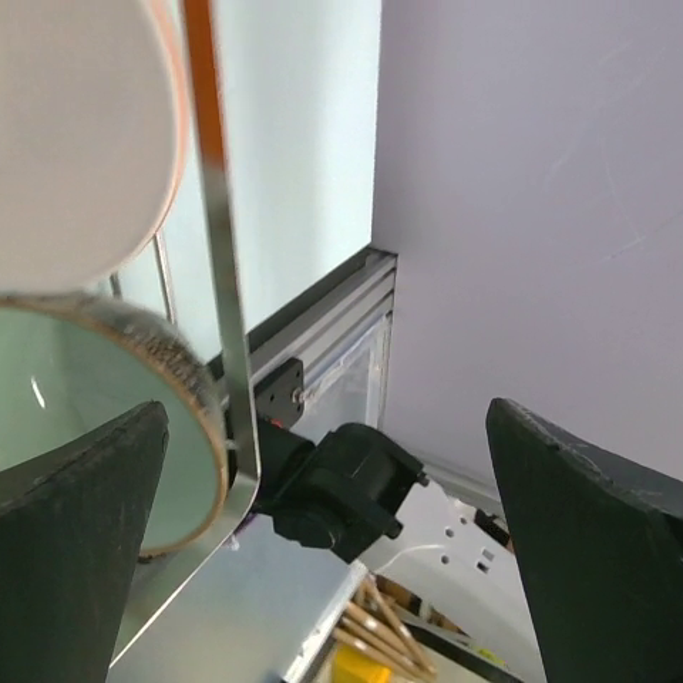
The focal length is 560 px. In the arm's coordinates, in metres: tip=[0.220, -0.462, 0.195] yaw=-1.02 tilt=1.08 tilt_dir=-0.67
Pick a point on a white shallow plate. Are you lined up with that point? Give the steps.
White shallow plate: pixel (23, 117)
Where the gripper would land if lowered vertically: (144, 347)
Gap right in the image ≈ -0.002 m
Gap up in the image ≈ 0.068 m
Image right, in the arm's axes = (cos(yaw), sin(yaw)) = (cos(-1.02), sin(-1.02)) = (0.523, -0.852)
Image up, in the arm's axes = (-sin(yaw), cos(yaw)) = (0.852, 0.523)
Move = gap right × image right + gap up × image up = -0.002 × (0.523, -0.852) + 0.068 × (0.852, 0.523) = (0.057, 0.037) m
New position = tip + move = (0.220, -0.462) + (0.057, 0.037) = (0.277, -0.425) m
Length of the move = √(0.057² + 0.037²) = 0.068 m
Lined up (within 0.02 m)? 0.068 ≥ 0.02, so no
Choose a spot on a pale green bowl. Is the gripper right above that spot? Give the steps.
Pale green bowl: pixel (49, 369)
Where the gripper would land if lowered vertically: (144, 347)
Gap right in the image ≈ -0.007 m
Gap up in the image ≈ -0.021 m
Image right, in the arm's axes = (cos(yaw), sin(yaw)) = (cos(-1.02), sin(-1.02)) = (0.523, -0.852)
Image up, in the arm's axes = (-sin(yaw), cos(yaw)) = (0.852, 0.523)
Move = gap right × image right + gap up × image up = -0.007 × (0.523, -0.852) + (-0.021) × (0.852, 0.523) = (-0.022, -0.005) m
New position = tip + move = (0.220, -0.462) + (-0.022, -0.005) = (0.198, -0.467) m
Length of the move = √((-0.022)² + (-0.005)²) = 0.023 m
Lined up (within 0.02 m)? 0.023 ≥ 0.02, so no
